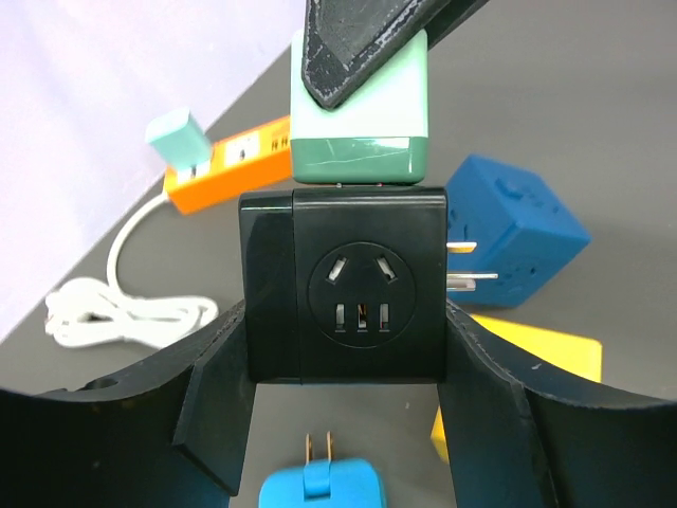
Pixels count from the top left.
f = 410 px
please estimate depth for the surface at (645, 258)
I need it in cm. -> 24.7 cm
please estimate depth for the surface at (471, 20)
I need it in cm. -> 45.8 cm
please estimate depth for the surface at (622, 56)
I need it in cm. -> 35.5 cm
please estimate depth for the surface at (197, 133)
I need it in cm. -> 37.4 cm
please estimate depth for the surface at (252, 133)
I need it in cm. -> 39.3 cm
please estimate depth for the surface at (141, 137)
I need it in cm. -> 42.3 cm
